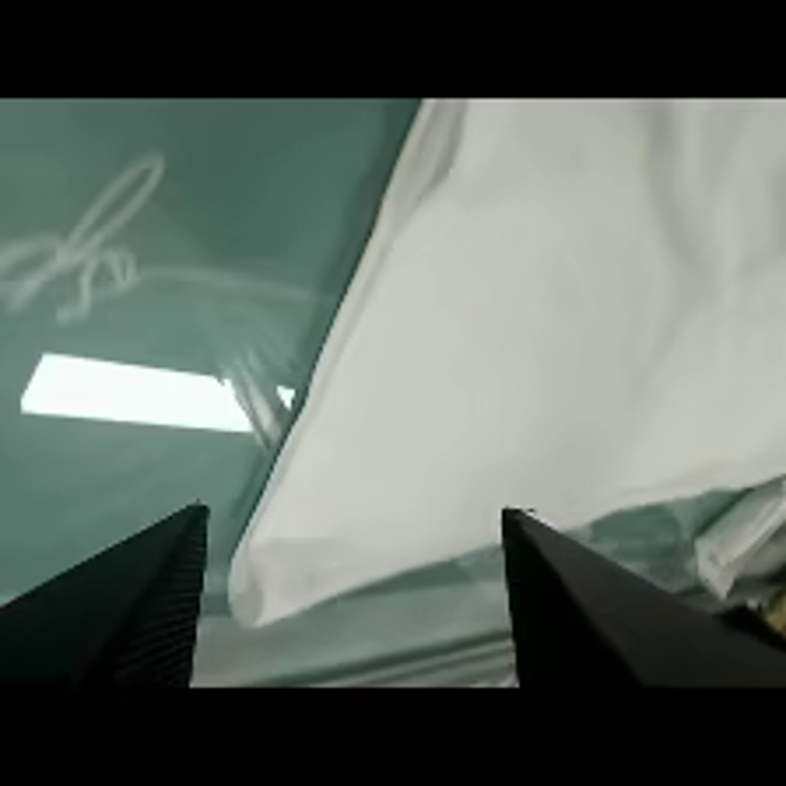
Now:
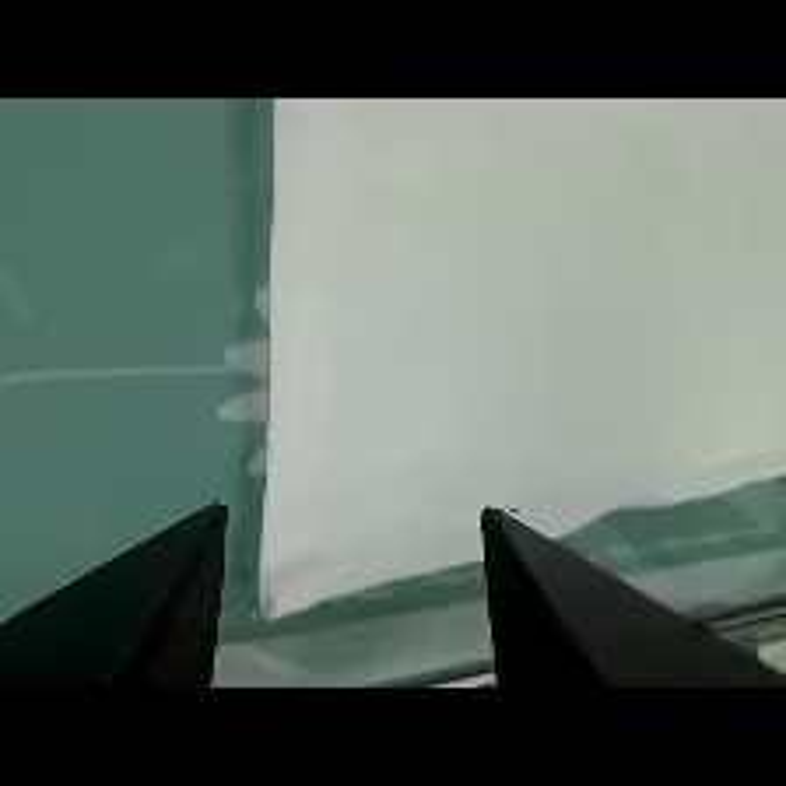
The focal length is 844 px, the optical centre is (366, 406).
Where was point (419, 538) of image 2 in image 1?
[419, 502]
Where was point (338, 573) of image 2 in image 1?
[338, 532]
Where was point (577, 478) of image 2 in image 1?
[554, 460]
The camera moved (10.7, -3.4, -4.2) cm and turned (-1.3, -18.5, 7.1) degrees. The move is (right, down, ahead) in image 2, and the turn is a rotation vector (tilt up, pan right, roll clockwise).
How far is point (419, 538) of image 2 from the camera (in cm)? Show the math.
Match in image 1: (419, 502)
Lens distortion: small
Without the rotation = (419, 502) rotated by (1.3, 18.5, -7.1) degrees = (719, 464)
Parallax in x = 719 - 419 = 300 px
Pixels from centre = 719 - 366 = 353 px
Depth = (focal length * move right - pixels from centre * move ahead) / parallax = (844 * 10.7 - 353 * (-4.2)) / 300 = (9030.8 - (-1482.6)) / 300 = 10513.4 / 300 = 35.0 cm
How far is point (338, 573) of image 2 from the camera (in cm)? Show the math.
Match in image 1: (338, 532)
Lens distortion: small
Without the rotation = (338, 532) rotated by (1.3, 18.5, -7.1) degrees = (632, 503)
Parallax in x = 632 - 338 = 294 px
Pixels from centre = 632 - 366 = 266 px
Depth = (focal length * move right - pixels from centre * move ahead) / parallax = (844 * 10.7 - 266 * (-4.2)) / 294 = (9030.8 - (-1117.2)) / 294 = 10148 / 294 = 34.5 cm
